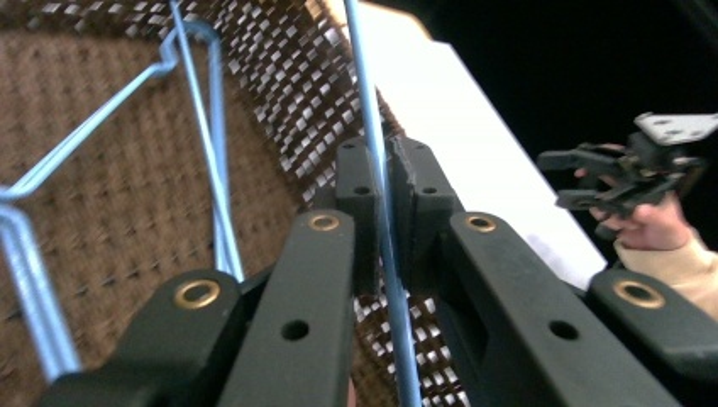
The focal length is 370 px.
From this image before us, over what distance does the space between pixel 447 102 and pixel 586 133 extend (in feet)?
2.994

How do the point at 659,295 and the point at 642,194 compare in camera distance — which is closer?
the point at 659,295

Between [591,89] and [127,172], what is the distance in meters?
1.396

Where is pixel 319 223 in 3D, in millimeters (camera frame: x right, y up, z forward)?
(-8, -4, 78)

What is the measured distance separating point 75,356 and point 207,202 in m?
0.109

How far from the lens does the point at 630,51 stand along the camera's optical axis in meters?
1.132

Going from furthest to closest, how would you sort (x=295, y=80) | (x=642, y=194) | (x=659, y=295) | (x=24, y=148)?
(x=642, y=194)
(x=295, y=80)
(x=24, y=148)
(x=659, y=295)

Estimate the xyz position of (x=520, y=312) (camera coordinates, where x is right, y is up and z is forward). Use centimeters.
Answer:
(2.4, -1.6, 5.4)

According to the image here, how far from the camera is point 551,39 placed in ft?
4.121

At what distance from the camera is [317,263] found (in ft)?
0.211

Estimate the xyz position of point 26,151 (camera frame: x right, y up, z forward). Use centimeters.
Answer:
(-17.8, 2.7, 19.6)

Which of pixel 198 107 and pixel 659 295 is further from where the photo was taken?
pixel 198 107

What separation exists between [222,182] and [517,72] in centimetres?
136.5

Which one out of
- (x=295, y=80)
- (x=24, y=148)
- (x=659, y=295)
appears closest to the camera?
(x=659, y=295)

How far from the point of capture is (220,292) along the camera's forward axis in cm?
6.1

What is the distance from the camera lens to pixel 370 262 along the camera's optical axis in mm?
90

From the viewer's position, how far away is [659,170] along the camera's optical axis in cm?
40.8

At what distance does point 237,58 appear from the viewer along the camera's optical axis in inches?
11.93

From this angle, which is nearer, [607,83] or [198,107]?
[198,107]

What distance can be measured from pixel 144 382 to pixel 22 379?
168 millimetres

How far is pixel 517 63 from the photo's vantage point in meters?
1.336

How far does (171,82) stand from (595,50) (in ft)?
4.445

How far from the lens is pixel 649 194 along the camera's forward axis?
1.342 feet
